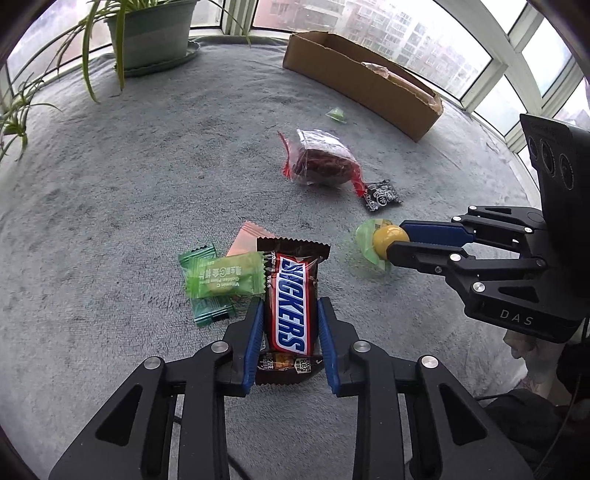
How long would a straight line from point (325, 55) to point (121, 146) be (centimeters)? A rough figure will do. about 28 cm
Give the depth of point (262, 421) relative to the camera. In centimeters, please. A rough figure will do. about 10 cm
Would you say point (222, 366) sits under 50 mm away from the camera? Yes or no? no
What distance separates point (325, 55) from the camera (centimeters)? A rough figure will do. about 24 cm
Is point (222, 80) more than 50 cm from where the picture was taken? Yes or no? no
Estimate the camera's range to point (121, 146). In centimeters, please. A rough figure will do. about 15 cm
